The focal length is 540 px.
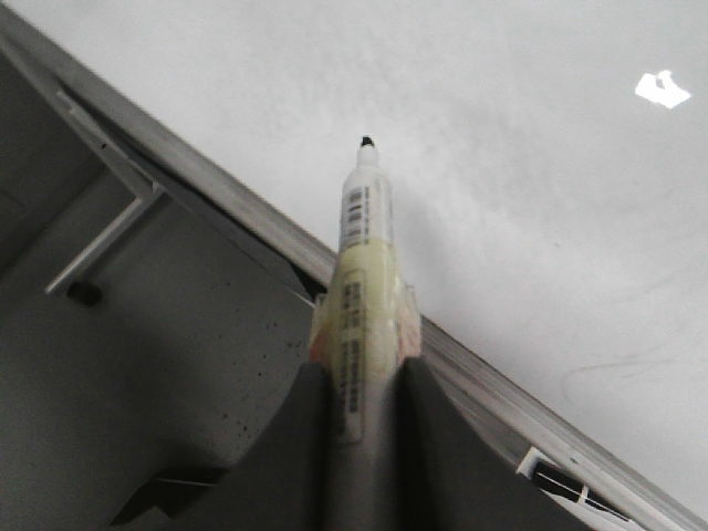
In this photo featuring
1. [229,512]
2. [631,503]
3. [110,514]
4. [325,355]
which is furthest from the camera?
[110,514]

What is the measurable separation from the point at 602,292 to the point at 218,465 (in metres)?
1.002

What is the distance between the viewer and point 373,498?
0.088 m

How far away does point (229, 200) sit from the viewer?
31.1cm

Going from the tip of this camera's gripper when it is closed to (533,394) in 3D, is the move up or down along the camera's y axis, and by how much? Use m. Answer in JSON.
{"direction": "down", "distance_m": 0.032}

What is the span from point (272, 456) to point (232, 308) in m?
1.142

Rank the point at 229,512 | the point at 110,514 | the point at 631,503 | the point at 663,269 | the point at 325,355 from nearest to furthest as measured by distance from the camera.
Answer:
the point at 229,512
the point at 325,355
the point at 663,269
the point at 631,503
the point at 110,514

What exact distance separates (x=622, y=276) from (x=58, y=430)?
1217 millimetres

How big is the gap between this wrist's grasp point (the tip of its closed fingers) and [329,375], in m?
0.014

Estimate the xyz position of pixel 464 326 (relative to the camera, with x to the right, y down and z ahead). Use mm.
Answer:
(50, 35, 257)

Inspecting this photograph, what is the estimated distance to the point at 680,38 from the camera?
177 mm

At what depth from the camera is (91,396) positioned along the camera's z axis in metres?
1.145

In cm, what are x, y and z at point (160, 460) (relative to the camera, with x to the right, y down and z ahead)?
(-39.0, 40.8, 107.7)

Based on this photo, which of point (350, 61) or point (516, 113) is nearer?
point (516, 113)

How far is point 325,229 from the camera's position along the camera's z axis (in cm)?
28.4

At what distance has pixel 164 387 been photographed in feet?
3.724

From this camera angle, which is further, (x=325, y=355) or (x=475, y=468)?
(x=325, y=355)

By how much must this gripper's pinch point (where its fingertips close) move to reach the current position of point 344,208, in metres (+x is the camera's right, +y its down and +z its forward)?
(-0.004, -0.044, 0.030)

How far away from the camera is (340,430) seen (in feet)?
0.317

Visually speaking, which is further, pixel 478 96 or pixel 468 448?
pixel 478 96

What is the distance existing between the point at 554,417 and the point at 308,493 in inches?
7.93

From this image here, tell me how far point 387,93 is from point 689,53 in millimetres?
114

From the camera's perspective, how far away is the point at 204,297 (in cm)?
120.3

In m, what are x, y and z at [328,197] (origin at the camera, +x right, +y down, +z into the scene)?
(-0.016, -0.029, 0.277)

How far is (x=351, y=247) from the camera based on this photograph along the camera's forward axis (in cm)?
13.4

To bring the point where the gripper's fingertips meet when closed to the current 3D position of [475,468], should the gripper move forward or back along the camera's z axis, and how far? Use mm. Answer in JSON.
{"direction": "back", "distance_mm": 42}
